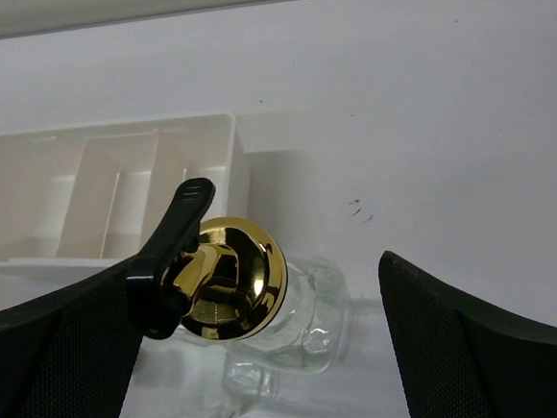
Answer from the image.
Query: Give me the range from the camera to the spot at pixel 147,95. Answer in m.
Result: 0.489 m.
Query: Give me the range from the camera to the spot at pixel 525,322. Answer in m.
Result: 0.080 m.
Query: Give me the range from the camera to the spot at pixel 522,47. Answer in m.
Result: 0.396 m.
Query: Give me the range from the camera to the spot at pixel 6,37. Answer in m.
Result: 0.605 m.
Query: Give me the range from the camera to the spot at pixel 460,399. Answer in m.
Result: 0.080 m.
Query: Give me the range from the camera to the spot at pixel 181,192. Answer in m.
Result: 0.094 m.
